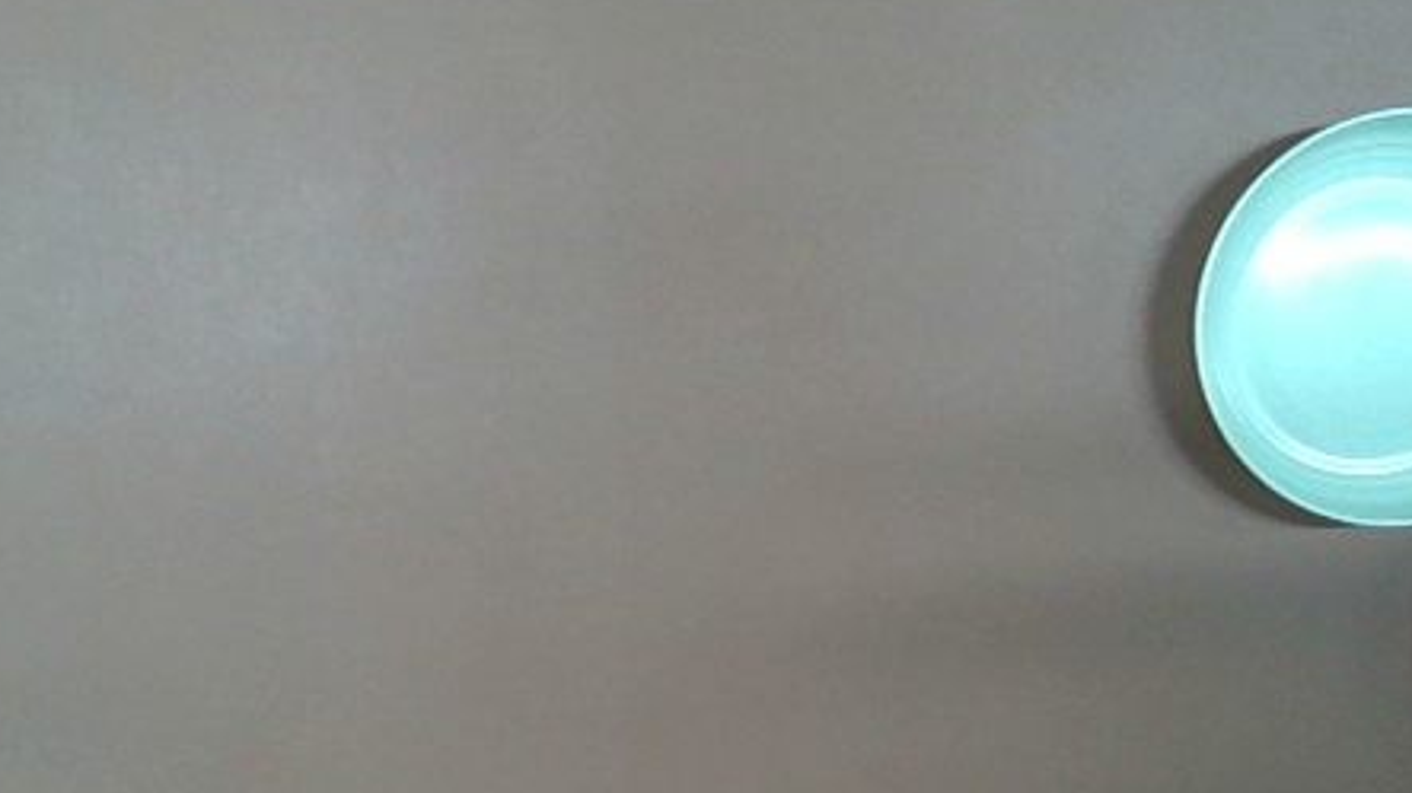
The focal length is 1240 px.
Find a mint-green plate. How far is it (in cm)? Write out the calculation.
Location: (1410, 297)
Endpoints: (1405, 109), (1405, 523)
Span in the image = 523 - 109 = 414 px
Physical span ≈ 19.8 cm
Distance = focal length × physical span / span in the image = 1240 × 19.8 / 414 = 59.3 cm
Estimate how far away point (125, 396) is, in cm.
62.4
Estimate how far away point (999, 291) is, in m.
0.610
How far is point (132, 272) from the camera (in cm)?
61.6
